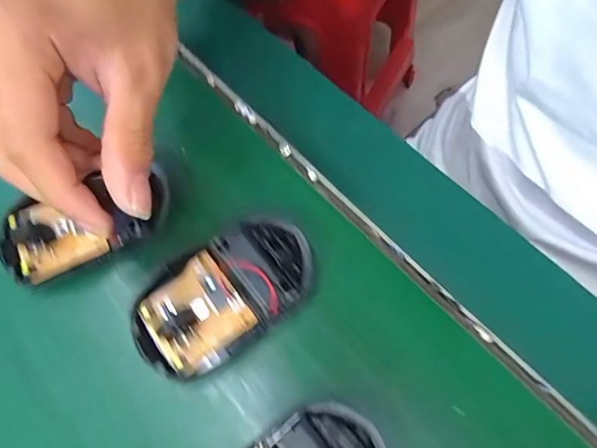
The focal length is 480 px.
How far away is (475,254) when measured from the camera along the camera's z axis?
277 millimetres

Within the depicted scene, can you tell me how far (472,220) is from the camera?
281 millimetres

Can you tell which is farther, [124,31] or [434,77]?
[434,77]

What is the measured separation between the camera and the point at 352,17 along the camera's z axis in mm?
808

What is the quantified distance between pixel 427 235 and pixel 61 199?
0.200 meters

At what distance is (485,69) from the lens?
0.359 m

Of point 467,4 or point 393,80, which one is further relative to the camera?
point 467,4

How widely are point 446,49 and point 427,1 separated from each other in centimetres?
18.3

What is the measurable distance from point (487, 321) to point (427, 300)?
45 mm

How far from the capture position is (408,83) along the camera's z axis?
1.193 m

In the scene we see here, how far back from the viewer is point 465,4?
130.2 centimetres

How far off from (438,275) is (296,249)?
0.090m

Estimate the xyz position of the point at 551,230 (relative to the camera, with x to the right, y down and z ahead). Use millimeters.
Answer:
(172, 5, 335)

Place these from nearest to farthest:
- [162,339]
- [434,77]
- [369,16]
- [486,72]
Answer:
[162,339] → [486,72] → [369,16] → [434,77]

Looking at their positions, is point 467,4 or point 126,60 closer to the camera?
point 126,60

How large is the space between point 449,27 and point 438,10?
79 mm

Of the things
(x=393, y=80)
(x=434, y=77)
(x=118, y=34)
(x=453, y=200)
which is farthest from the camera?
(x=434, y=77)

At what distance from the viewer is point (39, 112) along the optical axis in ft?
0.537

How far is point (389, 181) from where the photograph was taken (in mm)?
291

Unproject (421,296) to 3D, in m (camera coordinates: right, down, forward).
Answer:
(0.064, 0.038, 0.254)

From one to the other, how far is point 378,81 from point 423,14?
0.458 m

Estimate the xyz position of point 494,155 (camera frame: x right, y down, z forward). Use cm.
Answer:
(14.2, -5.0, 35.5)

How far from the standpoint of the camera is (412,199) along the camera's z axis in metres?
0.289
